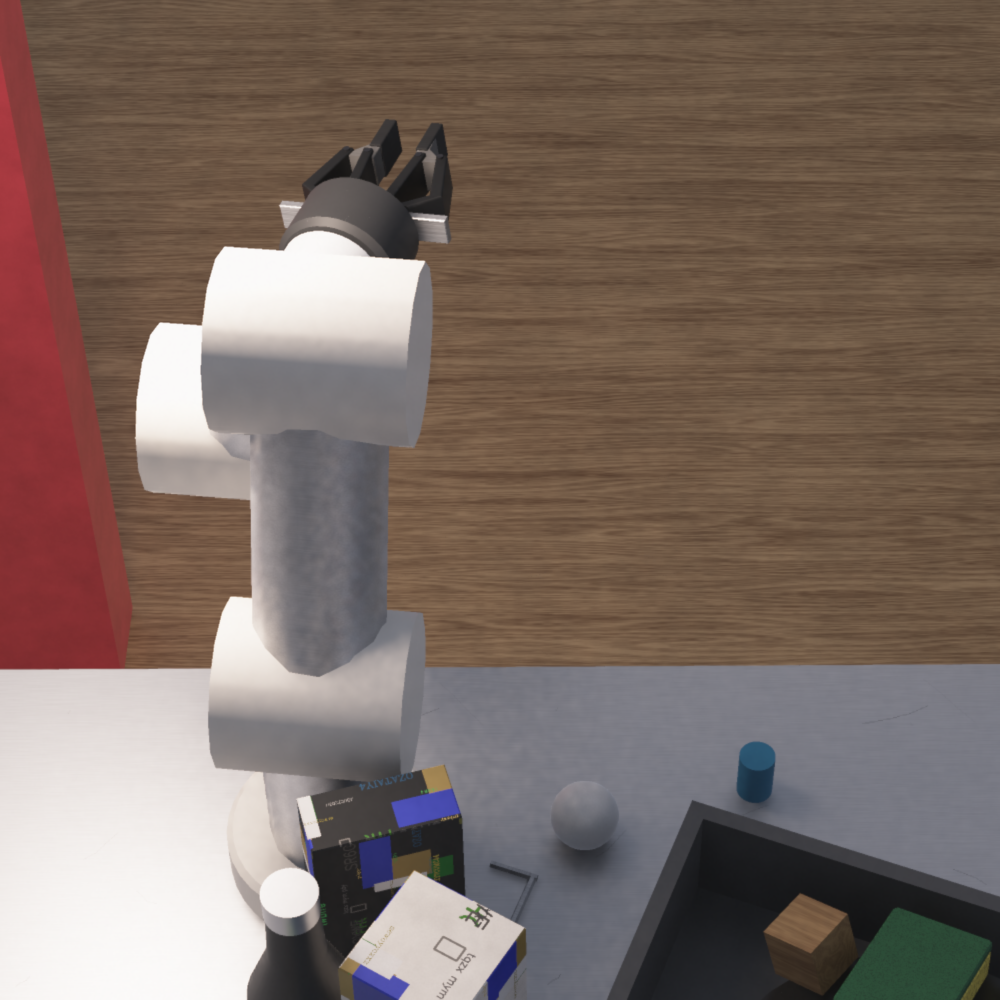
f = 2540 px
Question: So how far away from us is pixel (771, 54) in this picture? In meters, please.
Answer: Roughly 3.51 metres.

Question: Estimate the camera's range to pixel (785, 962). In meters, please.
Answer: 1.47 metres or so.

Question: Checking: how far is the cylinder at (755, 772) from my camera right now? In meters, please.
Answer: Depth: 1.59 metres.

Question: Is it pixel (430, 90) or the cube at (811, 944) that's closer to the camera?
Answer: I'd say the cube at (811, 944).

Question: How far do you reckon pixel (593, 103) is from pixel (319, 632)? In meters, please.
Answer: Around 2.13 metres.

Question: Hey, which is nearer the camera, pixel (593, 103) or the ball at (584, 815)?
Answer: The ball at (584, 815), I think.

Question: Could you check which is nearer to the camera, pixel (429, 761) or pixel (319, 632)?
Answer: Pixel (319, 632) is the nearer one.

